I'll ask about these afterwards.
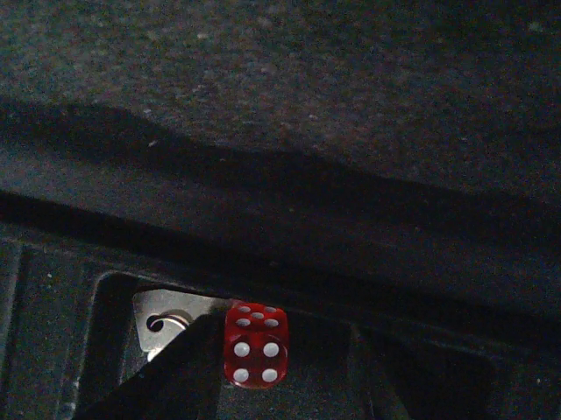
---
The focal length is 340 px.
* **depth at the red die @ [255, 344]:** 8 centimetres
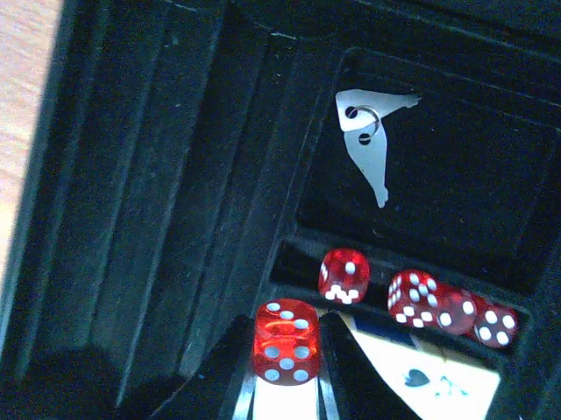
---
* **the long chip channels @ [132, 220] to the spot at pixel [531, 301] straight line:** 16 centimetres
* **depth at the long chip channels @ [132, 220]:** 15 centimetres
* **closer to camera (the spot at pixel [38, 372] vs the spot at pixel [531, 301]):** the spot at pixel [531, 301]
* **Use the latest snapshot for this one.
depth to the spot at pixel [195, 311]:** 15 centimetres
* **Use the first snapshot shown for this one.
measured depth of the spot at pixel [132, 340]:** 10 centimetres
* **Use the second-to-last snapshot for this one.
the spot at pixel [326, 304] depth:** 6 centimetres
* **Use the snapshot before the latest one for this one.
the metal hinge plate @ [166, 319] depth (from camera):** 10 centimetres
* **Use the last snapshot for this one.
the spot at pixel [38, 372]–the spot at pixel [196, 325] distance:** 7 centimetres
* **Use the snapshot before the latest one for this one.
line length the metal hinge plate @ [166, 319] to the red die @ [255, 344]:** 3 centimetres
